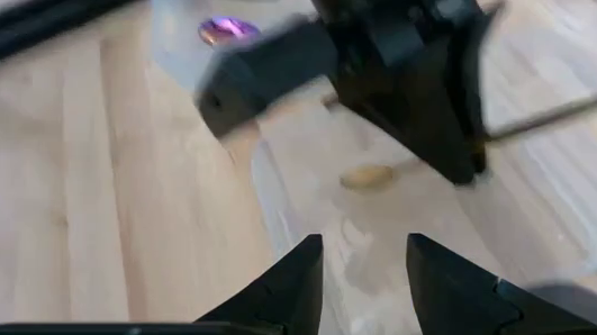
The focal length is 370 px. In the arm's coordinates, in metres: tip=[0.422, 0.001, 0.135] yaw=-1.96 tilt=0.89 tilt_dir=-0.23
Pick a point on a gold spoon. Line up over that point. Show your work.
Gold spoon: pixel (367, 175)
Going straight down, the gripper lands at: (395, 323)
Gap right in the picture: about -0.014 m
Gap up in the picture: about 0.110 m
Picture right, in the arm's axes = (cos(yaw), sin(yaw)) = (cos(-1.96), sin(-1.96)) = (-0.379, -0.925)
Picture up, in the arm's axes = (-sin(yaw), cos(yaw)) = (0.925, -0.379)
Move = gap right * picture right + gap up * picture up = -0.014 * (-0.379, -0.925) + 0.110 * (0.925, -0.379) = (0.107, -0.029) m
Goal = tip + move = (0.422, 0.001) + (0.107, -0.029) = (0.529, -0.028) m
Length of the move = sqrt(0.107^2 + (-0.029)^2) = 0.111 m
Already lined up (within 0.02 m)? 0.111 >= 0.02, so no
